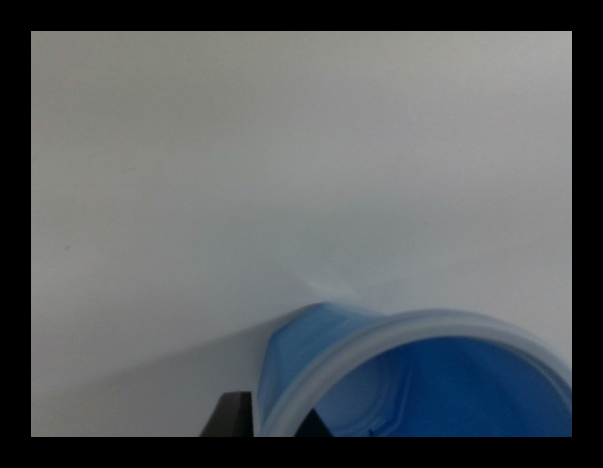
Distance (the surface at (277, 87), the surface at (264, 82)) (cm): 0.4
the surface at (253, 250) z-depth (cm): 14.5
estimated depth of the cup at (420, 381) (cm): 16.1
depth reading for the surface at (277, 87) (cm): 14.1
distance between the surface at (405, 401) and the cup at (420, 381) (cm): 0.8
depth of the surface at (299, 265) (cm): 14.8
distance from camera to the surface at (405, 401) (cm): 16.2
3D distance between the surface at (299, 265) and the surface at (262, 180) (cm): 2.7
